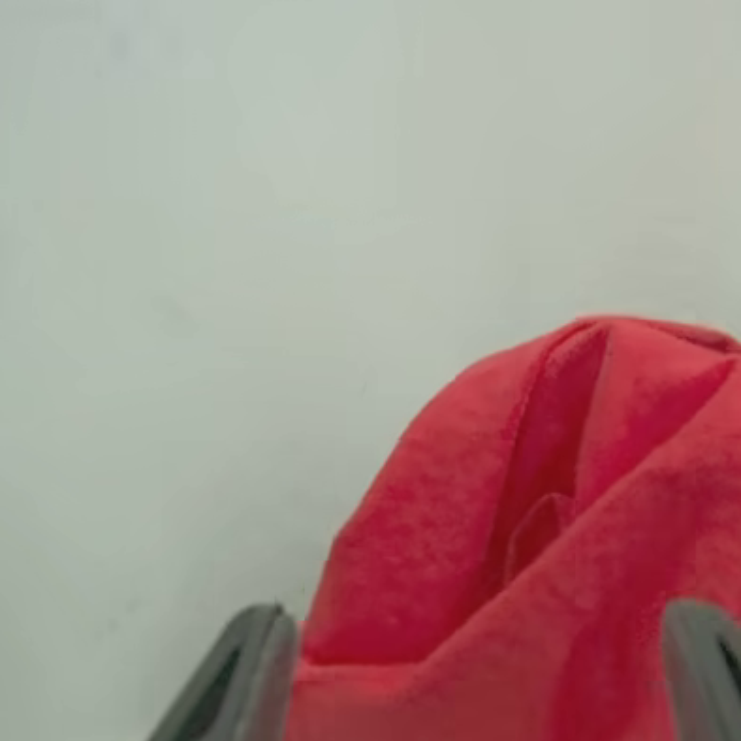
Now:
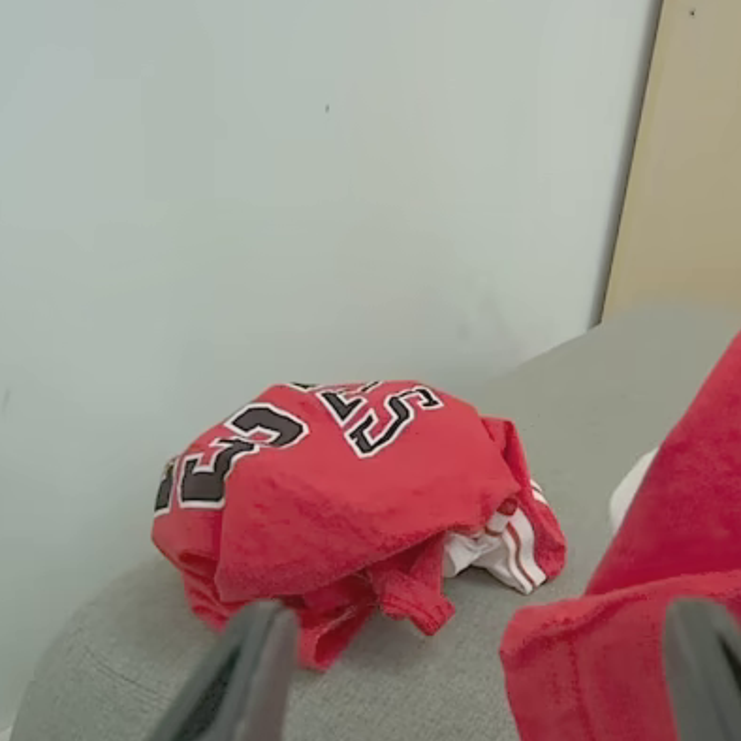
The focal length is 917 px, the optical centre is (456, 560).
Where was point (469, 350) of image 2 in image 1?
hidden
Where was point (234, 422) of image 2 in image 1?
hidden
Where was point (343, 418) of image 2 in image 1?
hidden
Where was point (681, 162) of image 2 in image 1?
out of view
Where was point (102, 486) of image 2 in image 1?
hidden
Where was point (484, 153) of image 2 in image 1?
out of view
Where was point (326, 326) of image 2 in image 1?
hidden
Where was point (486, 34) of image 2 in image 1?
out of view
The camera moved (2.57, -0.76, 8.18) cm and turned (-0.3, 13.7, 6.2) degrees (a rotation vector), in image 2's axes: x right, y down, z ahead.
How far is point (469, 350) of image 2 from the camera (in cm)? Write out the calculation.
Same point in image 1: hidden, so can't triangulate
Depth ~ 125.4 cm
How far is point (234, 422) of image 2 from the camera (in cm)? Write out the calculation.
Same point in image 1: hidden, so can't triangulate
Depth ~ 44.8 cm
